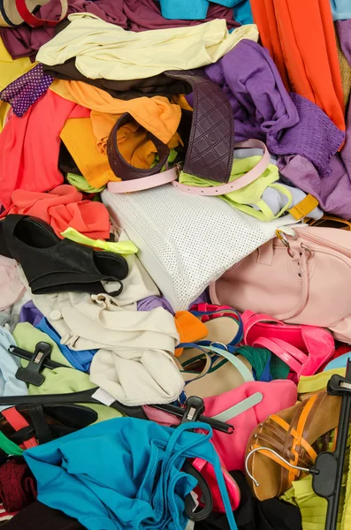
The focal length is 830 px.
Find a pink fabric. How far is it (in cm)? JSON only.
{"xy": [243, 421], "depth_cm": 137.1}
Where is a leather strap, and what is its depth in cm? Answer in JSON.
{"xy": [182, 187], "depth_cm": 159.0}
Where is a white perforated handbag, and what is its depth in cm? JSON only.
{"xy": [187, 238], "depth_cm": 150.6}
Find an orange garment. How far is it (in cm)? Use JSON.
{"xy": [137, 107], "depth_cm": 152.4}
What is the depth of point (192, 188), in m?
1.58
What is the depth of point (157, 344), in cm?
138.4
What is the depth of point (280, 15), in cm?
157.6
